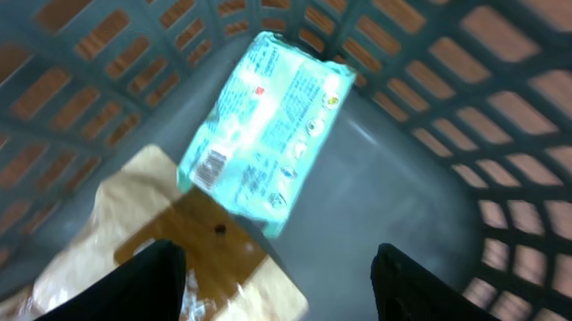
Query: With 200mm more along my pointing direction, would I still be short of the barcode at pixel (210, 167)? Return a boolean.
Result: false
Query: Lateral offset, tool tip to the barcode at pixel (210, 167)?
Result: left: 41mm
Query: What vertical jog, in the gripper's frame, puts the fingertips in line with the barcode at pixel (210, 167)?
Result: down: 31mm
